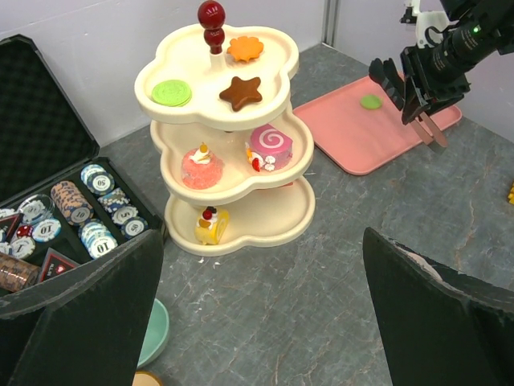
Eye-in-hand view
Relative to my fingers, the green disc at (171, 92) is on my left.
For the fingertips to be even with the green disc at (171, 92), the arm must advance 25.9 centimeters.
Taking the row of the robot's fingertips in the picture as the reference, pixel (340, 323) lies below it.
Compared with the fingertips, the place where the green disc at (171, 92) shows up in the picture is higher.
